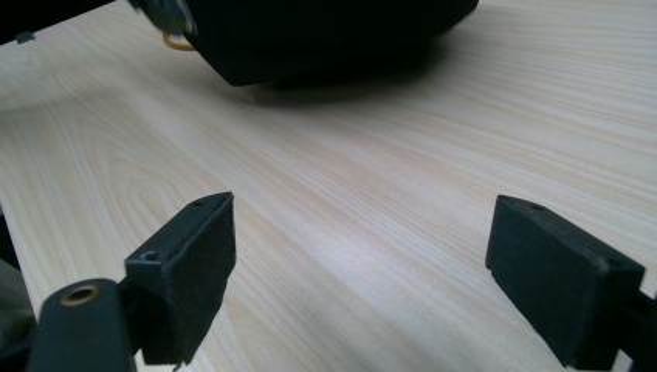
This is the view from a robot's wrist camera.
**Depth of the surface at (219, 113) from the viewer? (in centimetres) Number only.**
25.2

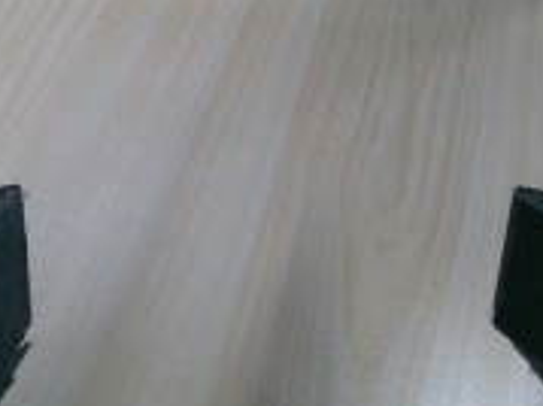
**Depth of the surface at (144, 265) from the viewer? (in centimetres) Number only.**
18.1

